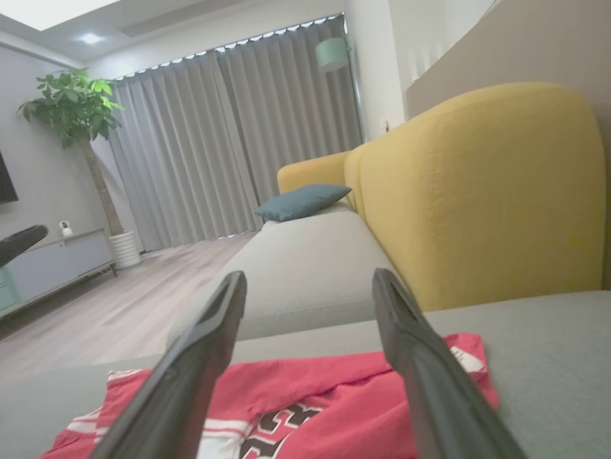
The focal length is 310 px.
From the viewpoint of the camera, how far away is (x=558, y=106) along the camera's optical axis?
0.49 metres

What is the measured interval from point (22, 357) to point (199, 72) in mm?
3240

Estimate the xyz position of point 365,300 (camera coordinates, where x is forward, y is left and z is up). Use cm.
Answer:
(62.7, -12.2, -14.5)

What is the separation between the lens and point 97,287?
2.73 meters

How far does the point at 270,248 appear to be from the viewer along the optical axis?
1111mm

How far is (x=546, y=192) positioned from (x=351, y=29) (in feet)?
10.86

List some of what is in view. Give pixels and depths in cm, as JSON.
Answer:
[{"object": "yellow backrest", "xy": [470, 192], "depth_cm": 50.9}, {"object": "potted plant", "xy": [72, 108], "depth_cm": 294.5}, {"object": "garment", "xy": [311, 382], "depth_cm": 30.0}, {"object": "teal cushion", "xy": [301, 201], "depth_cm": 178.6}]

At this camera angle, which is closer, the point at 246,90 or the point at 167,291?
the point at 167,291

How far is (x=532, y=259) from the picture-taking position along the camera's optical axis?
0.52 meters

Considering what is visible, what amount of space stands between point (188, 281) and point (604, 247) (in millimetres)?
2266

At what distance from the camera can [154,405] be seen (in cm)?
6.2

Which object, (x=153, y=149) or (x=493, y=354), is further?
(x=153, y=149)

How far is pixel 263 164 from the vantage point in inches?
149.58

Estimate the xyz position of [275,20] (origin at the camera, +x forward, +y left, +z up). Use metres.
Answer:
(3.501, 0.318, 2.233)

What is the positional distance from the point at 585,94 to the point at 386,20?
149.8cm

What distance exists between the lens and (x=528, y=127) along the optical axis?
1.601 ft

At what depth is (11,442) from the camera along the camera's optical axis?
33.6 cm

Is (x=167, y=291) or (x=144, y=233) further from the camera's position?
(x=144, y=233)
